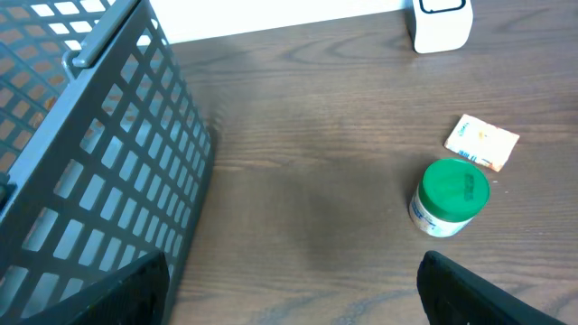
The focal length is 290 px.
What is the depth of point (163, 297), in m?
0.097
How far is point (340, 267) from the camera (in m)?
0.365
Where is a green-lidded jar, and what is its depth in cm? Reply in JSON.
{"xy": [450, 199], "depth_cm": 30.3}
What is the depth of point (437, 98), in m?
0.466
